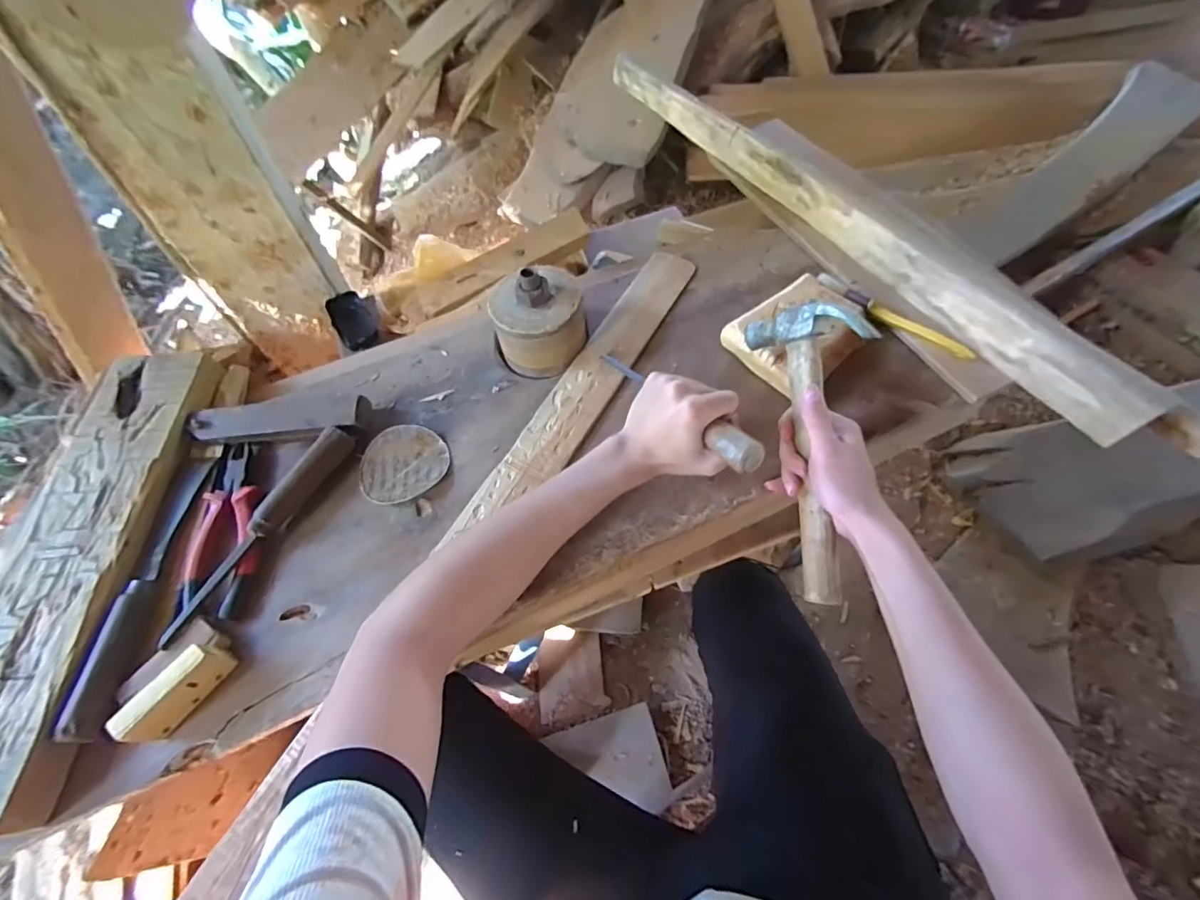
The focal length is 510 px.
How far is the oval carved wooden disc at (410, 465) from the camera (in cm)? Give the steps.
Edge pixels: (360, 464), (451, 463)
True size parallel to the image plane ≈ 9.9 cm
Size in pixels = sqrt((451 - 360)^2 + (464 - 463)^2) = 91 px
Depth = focal length * true size / size in pixels = 510 * 9.9 / 91 = 55.5 cm
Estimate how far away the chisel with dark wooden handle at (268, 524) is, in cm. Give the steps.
Edge pixels: (347, 431), (157, 646)
True size parallel to the image plane ≈ 28.8 cm
Size in pixels = sqrt((347 - 157)^2 + (646 - 431)^2) = 287 px
Depth = focal length * true size / size in pixels = 510 * 28.8 / 287 = 51.2 cm
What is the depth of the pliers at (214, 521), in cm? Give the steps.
Edge pixels: (245, 442), (182, 611)
True size parallel to the image plane ≈ 18.6 cm
Size in pixels = sqrt((245 - 182)^2 + (611 - 442)^2) = 180 px
Depth = focal length * true size / size in pixels = 510 * 18.6 / 180 = 52.7 cm
